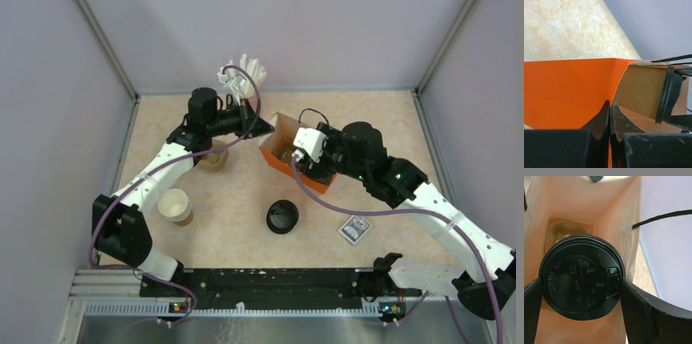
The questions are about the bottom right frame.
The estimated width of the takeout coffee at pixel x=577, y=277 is 7.7 cm.
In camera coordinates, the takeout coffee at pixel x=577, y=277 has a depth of 14.1 cm.
